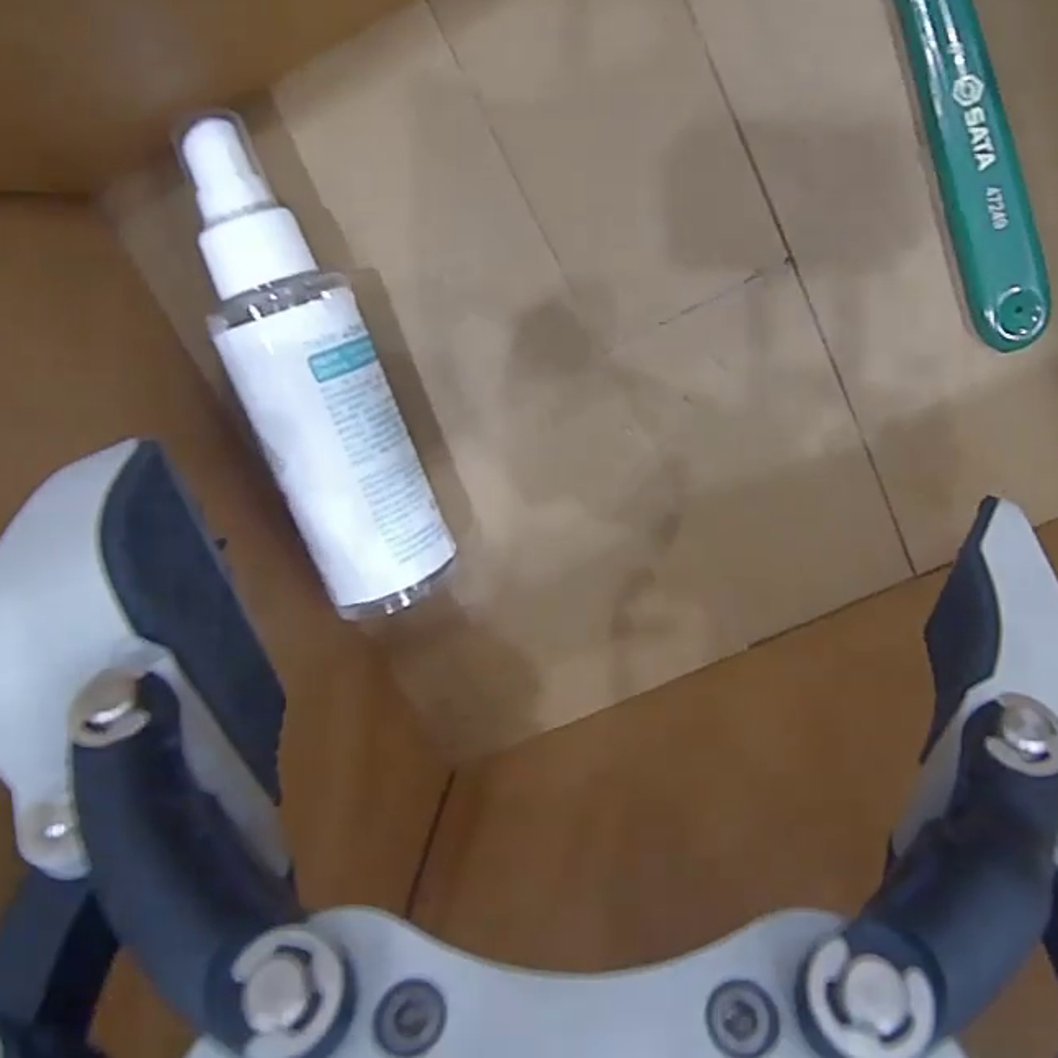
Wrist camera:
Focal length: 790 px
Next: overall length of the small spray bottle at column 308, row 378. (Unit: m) 0.14 m
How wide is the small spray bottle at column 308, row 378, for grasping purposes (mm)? 39 mm
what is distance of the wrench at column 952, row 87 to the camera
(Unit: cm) 20 cm
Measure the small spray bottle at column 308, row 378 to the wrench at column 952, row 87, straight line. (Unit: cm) 19 cm
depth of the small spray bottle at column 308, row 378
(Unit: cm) 21 cm
